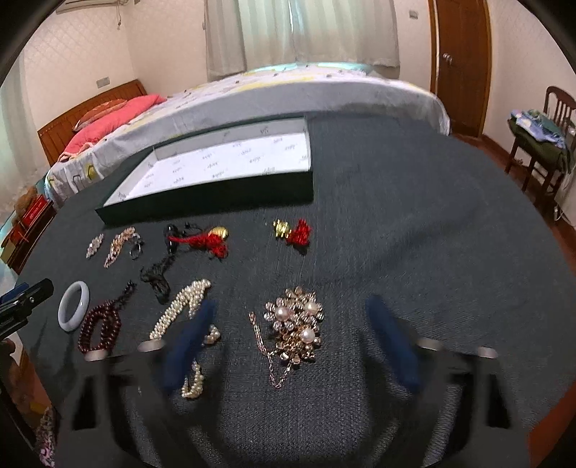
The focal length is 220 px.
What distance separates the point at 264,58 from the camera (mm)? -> Around 1358 mm.
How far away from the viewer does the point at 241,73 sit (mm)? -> Around 1484 mm.
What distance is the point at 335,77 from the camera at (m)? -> 0.560 m from the camera.
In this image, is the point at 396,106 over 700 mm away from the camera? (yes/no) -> no
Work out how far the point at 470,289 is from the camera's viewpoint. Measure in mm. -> Approximately 130 mm.
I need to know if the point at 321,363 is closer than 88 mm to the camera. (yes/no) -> no
